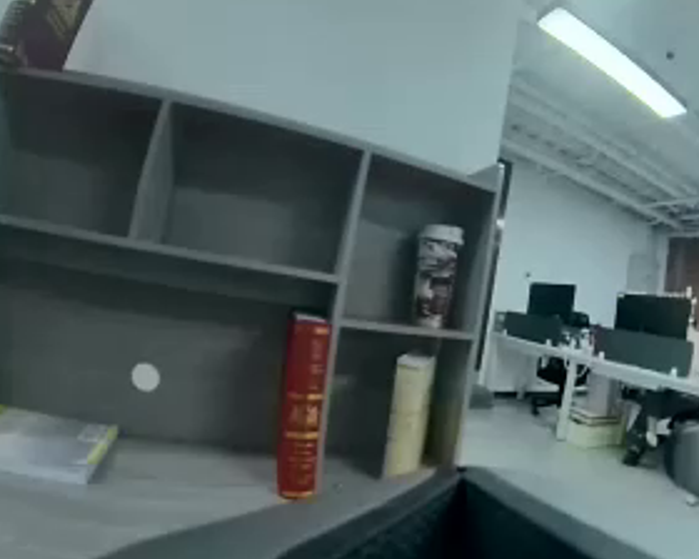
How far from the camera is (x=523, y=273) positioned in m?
3.707

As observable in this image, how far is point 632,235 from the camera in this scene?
4112mm

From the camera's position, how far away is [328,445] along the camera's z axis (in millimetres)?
721

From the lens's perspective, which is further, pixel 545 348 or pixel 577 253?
pixel 577 253

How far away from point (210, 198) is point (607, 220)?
481.0cm

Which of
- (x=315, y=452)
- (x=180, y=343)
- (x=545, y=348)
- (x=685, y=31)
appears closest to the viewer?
(x=315, y=452)

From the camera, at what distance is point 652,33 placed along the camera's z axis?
1.589 meters

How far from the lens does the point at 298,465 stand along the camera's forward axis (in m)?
0.531

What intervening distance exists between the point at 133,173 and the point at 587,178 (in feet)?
14.425

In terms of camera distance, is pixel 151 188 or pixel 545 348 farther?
pixel 545 348

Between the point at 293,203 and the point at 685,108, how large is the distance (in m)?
2.472

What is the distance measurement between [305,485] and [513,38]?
107.5cm

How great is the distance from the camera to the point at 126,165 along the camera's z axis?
0.620 metres

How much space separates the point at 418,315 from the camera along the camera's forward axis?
0.683 meters

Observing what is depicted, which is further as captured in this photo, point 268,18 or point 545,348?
point 545,348

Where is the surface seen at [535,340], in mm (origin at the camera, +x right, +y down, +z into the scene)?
(1574, 541, 2937)

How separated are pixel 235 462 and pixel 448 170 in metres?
0.618

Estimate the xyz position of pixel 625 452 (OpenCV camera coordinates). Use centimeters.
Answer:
(194.3, 132.1, 210.8)

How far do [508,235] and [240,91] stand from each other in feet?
11.556

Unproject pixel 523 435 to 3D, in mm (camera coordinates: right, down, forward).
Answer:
(1263, 1214, 2519)

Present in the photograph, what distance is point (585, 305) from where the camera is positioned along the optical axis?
3898 millimetres

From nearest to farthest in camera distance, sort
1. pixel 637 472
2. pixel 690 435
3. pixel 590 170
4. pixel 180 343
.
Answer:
pixel 690 435, pixel 180 343, pixel 637 472, pixel 590 170

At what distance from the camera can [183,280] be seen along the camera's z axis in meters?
0.648
